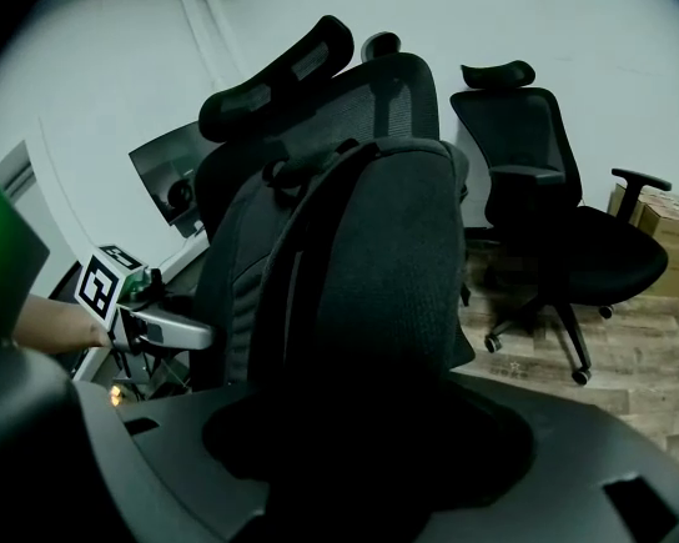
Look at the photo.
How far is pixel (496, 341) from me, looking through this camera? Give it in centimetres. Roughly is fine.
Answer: It's about 67cm away.
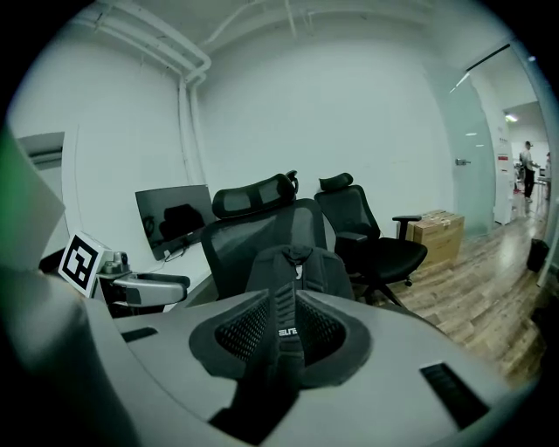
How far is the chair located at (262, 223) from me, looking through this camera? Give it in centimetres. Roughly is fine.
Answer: It's about 58cm away.
